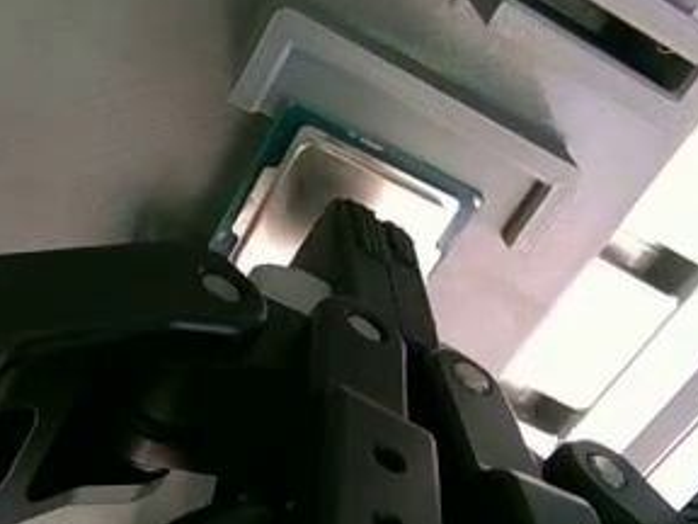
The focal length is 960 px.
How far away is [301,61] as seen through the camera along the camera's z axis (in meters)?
0.151

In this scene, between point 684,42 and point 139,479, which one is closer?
point 139,479

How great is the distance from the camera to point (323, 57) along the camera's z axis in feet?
0.494

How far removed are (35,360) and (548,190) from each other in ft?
0.321

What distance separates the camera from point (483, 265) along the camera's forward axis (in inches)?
7.12

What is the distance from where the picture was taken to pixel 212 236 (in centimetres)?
17.6

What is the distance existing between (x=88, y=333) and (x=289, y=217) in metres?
0.069

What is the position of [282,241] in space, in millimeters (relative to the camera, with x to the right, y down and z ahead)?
(-12, -3, 164)

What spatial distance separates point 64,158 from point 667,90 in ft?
0.327

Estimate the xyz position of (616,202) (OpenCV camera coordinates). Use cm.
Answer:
(4.8, -1.0, 17.7)

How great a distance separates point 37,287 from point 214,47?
2.92 inches

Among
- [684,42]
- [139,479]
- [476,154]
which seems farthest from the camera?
[476,154]

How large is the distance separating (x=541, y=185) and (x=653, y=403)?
0.228 feet

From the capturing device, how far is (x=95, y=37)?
159 millimetres

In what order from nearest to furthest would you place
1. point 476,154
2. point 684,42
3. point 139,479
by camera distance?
point 139,479 → point 684,42 → point 476,154

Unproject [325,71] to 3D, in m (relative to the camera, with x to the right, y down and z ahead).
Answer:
(-0.004, -0.030, 0.152)

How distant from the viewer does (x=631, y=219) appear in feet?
0.613

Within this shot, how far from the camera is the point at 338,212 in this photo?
0.517 ft

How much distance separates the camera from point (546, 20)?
0.453ft

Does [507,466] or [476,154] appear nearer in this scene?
[507,466]

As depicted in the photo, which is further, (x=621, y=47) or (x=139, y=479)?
(x=621, y=47)

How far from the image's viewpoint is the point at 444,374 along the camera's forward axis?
0.412ft

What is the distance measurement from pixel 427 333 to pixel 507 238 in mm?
37
